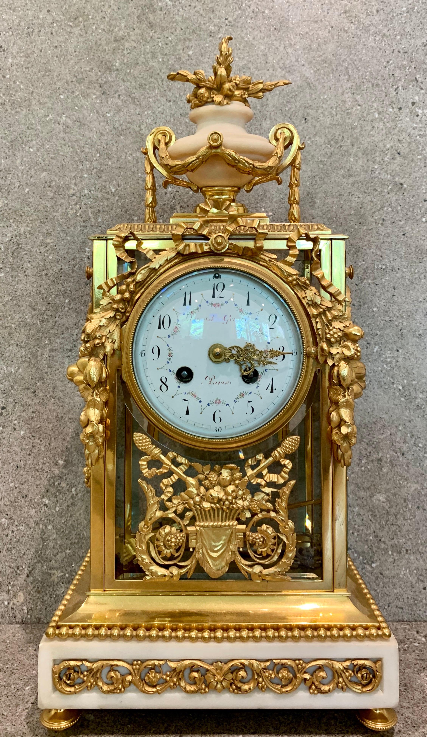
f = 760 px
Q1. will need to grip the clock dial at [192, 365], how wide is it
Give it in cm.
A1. 10.7 centimetres

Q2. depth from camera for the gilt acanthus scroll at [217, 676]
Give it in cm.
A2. 44.2 centimetres

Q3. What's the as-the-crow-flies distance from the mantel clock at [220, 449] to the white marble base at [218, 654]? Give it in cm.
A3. 12.1 centimetres

